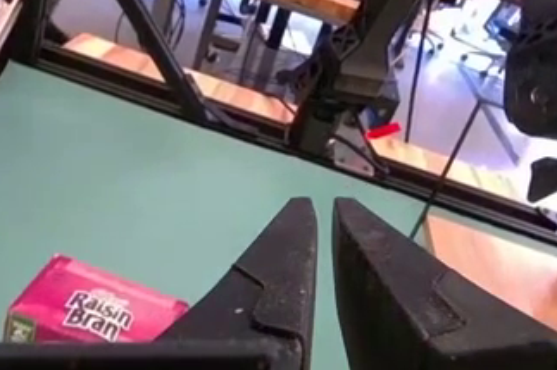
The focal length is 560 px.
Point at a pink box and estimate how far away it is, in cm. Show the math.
Position in the image: (104, 308)
Opposite edges: (16, 298), (178, 298)
Size in the image = 178 - 16 = 162 px
Real size ≈ 7.3 cm
Distance = focal length × real size / size in the image = 560 × 7.3 / 162 = 25.2 cm
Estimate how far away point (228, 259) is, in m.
0.492
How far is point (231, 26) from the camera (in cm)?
271.8
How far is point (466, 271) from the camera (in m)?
0.518
